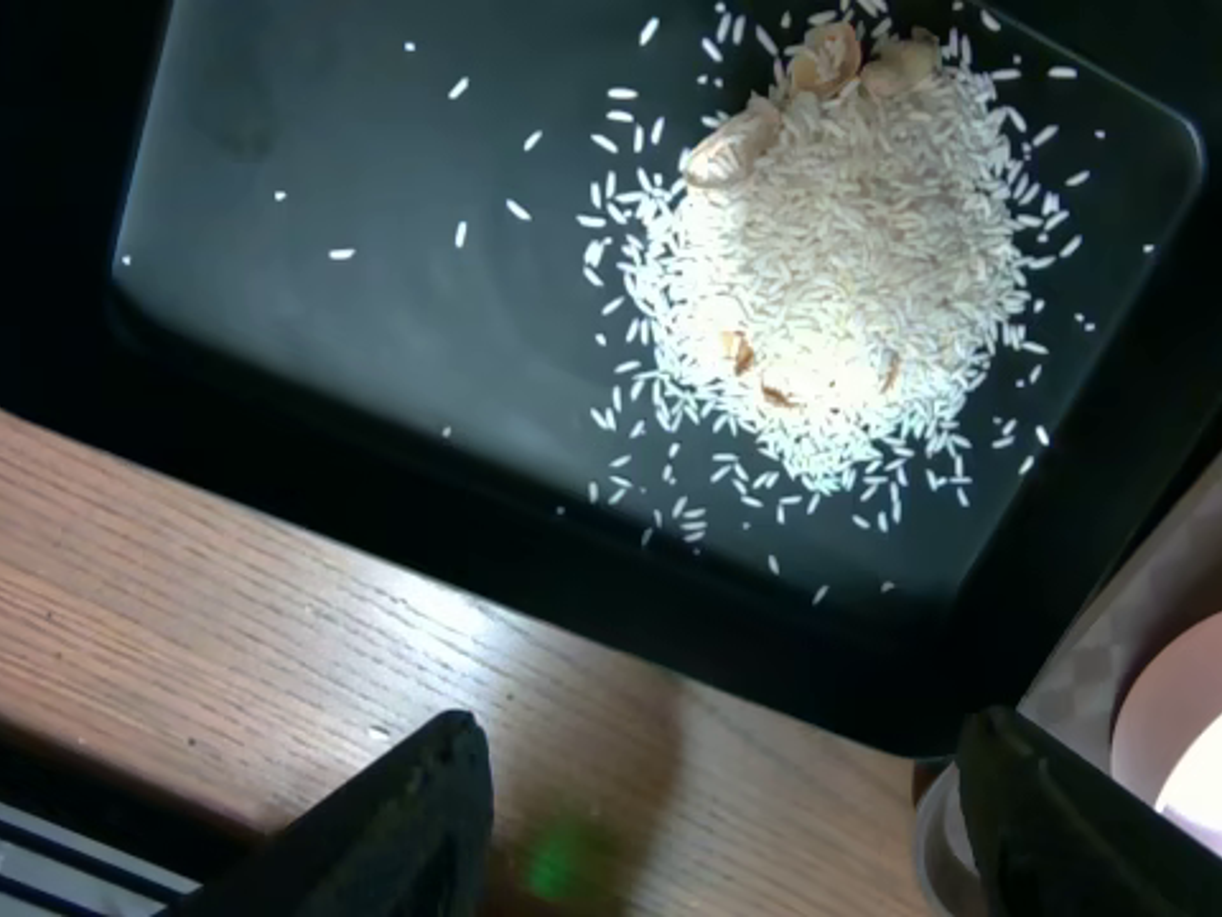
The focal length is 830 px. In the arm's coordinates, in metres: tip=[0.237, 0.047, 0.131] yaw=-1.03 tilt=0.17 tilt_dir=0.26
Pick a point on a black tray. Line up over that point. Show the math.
Black tray: at (273, 370)
Going straight down, the gripper lands at: (692, 434)
Offset right in the image ≈ -0.112 m
Offset up in the image ≈ 0.017 m
Image right, in the arm's axes = (cos(yaw), sin(yaw)) = (cos(-1.03), sin(-1.03)) = (0.515, -0.857)
Image up, in the arm's axes = (-sin(yaw), cos(yaw)) = (0.857, 0.515)
Move = offset right × image right + offset up × image up = -0.112 × (0.515, -0.857) + 0.017 × (0.857, 0.515) = (-0.043, 0.105) m
Target = tip + move = (0.237, 0.047) + (-0.043, 0.105) = (0.194, 0.152) m
Length of the move = √((-0.043)² + 0.105²) = 0.113 m
Lined up to begin with (within 0.02 m)? 0.113 ≥ 0.02, so no
